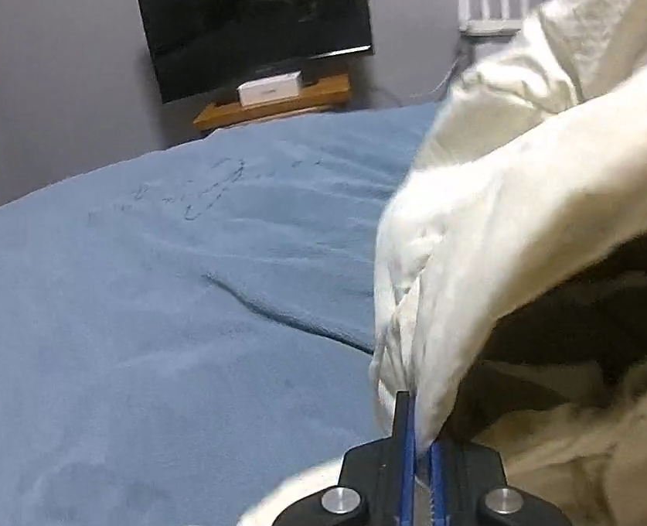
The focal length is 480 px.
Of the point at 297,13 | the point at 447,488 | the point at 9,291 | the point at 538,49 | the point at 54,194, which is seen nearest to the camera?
the point at 447,488

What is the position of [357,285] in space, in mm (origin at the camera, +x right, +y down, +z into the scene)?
(32, 21, 445)

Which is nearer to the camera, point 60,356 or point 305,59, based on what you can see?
point 60,356

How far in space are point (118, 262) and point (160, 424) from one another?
282mm

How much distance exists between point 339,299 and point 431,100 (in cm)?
137.1

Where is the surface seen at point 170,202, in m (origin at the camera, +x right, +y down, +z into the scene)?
(-0.227, -0.089, 0.675)

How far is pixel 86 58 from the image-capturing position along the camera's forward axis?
4.936 ft

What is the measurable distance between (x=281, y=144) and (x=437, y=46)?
102.6 cm

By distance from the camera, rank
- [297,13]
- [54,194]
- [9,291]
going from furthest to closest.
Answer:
[297,13] → [54,194] → [9,291]

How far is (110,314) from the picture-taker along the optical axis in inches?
19.04

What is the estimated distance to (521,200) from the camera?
0.084 metres

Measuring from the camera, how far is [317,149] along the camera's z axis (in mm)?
715

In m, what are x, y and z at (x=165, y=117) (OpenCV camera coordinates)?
(-0.594, -0.527, 1.641)

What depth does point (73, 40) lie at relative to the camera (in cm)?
146.5

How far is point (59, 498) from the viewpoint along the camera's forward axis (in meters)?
0.295

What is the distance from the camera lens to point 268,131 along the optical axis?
33.01 inches

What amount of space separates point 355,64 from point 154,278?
4.156ft

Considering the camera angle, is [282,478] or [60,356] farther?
[60,356]

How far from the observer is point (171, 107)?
1.623m

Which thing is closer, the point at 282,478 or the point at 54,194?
the point at 282,478

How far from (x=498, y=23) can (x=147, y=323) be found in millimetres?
1495

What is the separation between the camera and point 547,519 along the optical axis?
0.063 metres

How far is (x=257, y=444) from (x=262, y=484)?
3.4 cm
